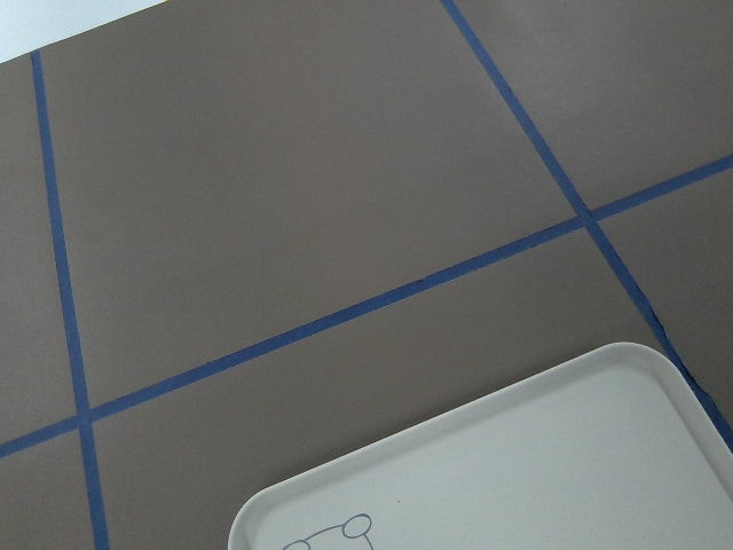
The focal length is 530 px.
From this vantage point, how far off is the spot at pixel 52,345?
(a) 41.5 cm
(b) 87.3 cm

(a)

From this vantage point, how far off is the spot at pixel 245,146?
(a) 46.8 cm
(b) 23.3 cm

(a)

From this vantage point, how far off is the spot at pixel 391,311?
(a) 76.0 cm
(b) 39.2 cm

(b)

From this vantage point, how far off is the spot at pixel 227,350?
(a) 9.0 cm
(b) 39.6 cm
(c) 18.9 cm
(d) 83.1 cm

(b)

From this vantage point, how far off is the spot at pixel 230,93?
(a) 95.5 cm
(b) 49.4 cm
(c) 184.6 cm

(b)

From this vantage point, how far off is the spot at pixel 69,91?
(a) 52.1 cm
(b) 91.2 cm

(a)

